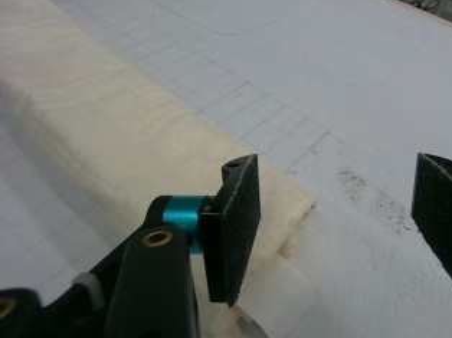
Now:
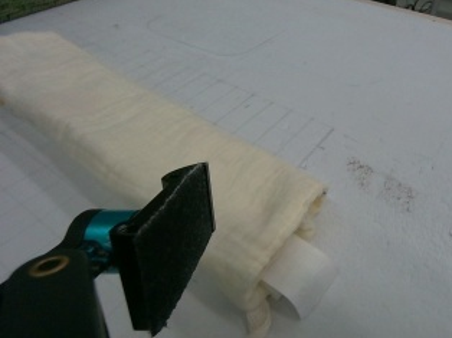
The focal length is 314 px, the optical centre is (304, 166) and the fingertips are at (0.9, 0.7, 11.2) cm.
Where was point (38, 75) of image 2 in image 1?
[2, 32]
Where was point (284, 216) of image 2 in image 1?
[266, 235]
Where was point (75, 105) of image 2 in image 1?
[41, 74]
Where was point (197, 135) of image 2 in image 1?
[180, 125]
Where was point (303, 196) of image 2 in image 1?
[290, 211]
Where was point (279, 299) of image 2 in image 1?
[251, 324]
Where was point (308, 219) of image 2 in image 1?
[292, 235]
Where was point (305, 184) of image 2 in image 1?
[294, 197]
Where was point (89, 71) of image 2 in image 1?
[64, 34]
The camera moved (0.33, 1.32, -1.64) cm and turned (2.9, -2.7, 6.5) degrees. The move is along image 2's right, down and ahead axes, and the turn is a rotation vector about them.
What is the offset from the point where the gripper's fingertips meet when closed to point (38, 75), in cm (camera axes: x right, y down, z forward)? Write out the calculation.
Match in image 1: (2, 32)
Lens distortion: small, but the parallax is too slight for a reliable depth
Depth ≈ 23.0 cm
Right of the camera ≈ -19.7 cm
Down from the camera ≈ -6.7 cm
Offset = (right, down, depth) − fingertips = (-19.7, -6.7, 23.0) − (0.9, 0.7, 11.2) = (-20.6, -7.4, 11.8) cm
Between the fingers? no
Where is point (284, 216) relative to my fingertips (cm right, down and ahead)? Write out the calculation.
Match in image 1: (266, 235)
Lens distortion: small
With the camera's turn undone = (266, 235) rotated by (-2.9, 2.7, -6.5) degrees = (290, 255)
Parallax in y = 255 − 216 = 39 px
Pixels from centre = 255 − 166 = 89 px
Depth = (focal length × move down − pixels from centre × move ahead) / parallax = (314 × 1.32 − 89 × (-1.64)) / 39 = (414.48 − (-145.96)) / 39 = 560.44 / 39 = 14.4 cm
Right of the camera = (x − centre x) × depth / focal length = (284 − 304) × 14.4 / 314 = -0.9 cm
Down from the camera = (y − centre y) × depth / focal length = (216 − 166) × 14.4 / 314 = 2.3 cm
Offset = (right, down, depth) − fingertips = (-0.9, 2.3, 14.4) − (0.9, 0.7, 11.2) = (-1.8, 1.6, 3.2) cm
Between the fingers? no
